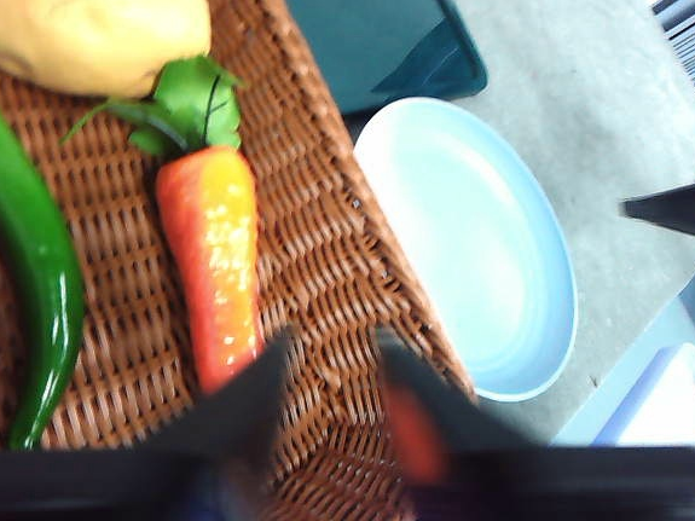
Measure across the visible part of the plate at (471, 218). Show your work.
Real size ≈ 20.4 cm
Opposite edges: (410, 98), (555, 380)
Apparent size = √((555 − 410)² + (380 − 98)²) = 317 px
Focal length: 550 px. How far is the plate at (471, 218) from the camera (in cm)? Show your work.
Depth = focal length × real size / apparent size = 550 × 20.4 / 317 = 35.4 cm
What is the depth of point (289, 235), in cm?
26.4
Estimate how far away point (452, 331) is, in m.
0.334
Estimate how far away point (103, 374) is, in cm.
20.8
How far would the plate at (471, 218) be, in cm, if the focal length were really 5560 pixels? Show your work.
Depth = focal length × real size / apparent size = 5560 × 20.4 / 317 = 357.8 cm
